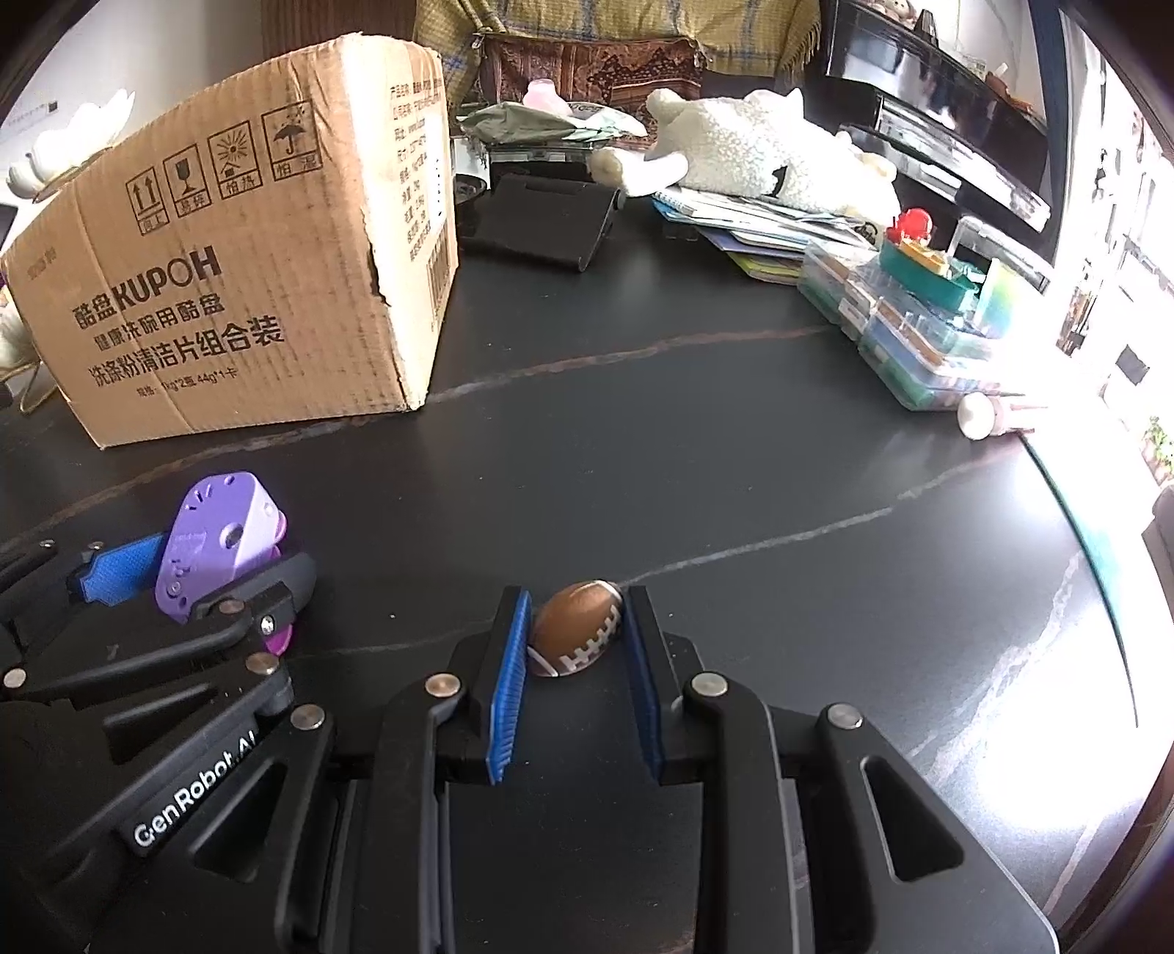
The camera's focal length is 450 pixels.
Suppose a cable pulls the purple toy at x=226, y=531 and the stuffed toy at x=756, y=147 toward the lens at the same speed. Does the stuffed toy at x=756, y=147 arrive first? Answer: No.
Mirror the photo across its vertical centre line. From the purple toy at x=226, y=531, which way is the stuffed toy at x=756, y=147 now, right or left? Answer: Left.
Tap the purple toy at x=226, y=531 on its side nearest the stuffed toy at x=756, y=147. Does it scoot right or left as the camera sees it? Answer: Left.
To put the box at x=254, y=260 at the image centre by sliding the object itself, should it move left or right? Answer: Right.
